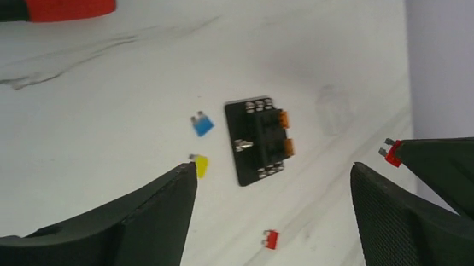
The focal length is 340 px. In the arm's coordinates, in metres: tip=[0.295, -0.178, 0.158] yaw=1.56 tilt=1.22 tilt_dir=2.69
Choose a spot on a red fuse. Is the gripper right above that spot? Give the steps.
Red fuse: pixel (272, 235)
Where the gripper would land: (110, 169)
Error right in the picture ~ 0.179 m
Error up in the picture ~ -0.071 m
Picture right, in the arm's axes = (cos(yaw), sin(yaw)) = (cos(1.56), sin(1.56)) = (0.011, 1.000)
Picture up, in the arm's axes = (-sin(yaw), cos(yaw)) = (-1.000, 0.011)
Move = error right * picture right + error up * picture up = 0.179 * (0.011, 1.000) + (-0.071) * (-1.000, 0.011) = (0.073, 0.178) m
Goal = tip + move = (0.295, -0.178) + (0.073, 0.178) = (0.368, 0.000) m
Distance to move = sqrt(0.073**2 + 0.178**2) = 0.192 m
Lined up (within 0.02 m)? 0.192 >= 0.02, so no
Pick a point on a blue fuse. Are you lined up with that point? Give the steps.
Blue fuse: pixel (201, 123)
Where the gripper would land: (110, 169)
Error right in the picture ~ 0.080 m
Error up in the picture ~ 0.044 m
Picture right, in the arm's axes = (cos(yaw), sin(yaw)) = (cos(1.56), sin(1.56)) = (0.011, 1.000)
Picture up, in the arm's axes = (-sin(yaw), cos(yaw)) = (-1.000, 0.011)
Move = error right * picture right + error up * picture up = 0.080 * (0.011, 1.000) + 0.044 * (-1.000, 0.011) = (-0.043, 0.080) m
Goal = tip + move = (0.295, -0.178) + (-0.043, 0.080) = (0.252, -0.098) m
Distance to move = sqrt((-0.043)**2 + 0.080**2) = 0.091 m
Lined up (within 0.02 m)? 0.091 >= 0.02, so no
